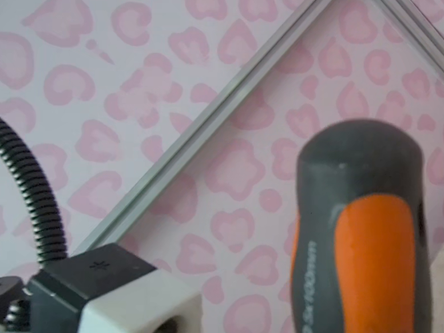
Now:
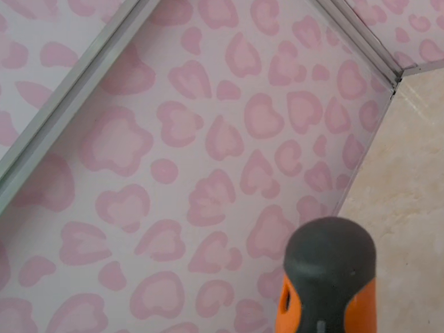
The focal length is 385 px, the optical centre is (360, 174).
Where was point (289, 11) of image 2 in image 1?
[400, 63]
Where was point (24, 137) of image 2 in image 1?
[166, 155]
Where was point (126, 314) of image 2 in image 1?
[219, 328]
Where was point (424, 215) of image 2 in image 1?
out of view
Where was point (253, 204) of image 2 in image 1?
hidden
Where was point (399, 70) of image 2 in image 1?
out of view
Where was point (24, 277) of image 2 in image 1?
hidden
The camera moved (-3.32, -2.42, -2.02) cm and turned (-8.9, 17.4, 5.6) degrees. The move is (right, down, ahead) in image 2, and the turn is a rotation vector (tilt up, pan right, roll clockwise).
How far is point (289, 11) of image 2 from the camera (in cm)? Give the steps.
Same point in image 1: (400, 63)
Lens distortion: small, but non-square pixels can throw off triangulation
Estimated depth ≈ 66.3 cm
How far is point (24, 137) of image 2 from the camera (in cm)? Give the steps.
Same point in image 1: (166, 155)
Lens distortion: small
Without the rotation = (166, 155) rotated by (8.9, -17.4, -5.6) degrees = (-24, 112)
Disparity in x = -24 − 24 = -48 px
Pixels from centre = -24 − 360 = -384 px
Depth = (focal length × move right − pixels from centre × move ahead) / disparity = (385 × (-3.32) − (-384) × (-2.02)) / (-48) = (-1278.2 − 775.68) / (-48) = -2053.88 / (-48) = 42.8 cm
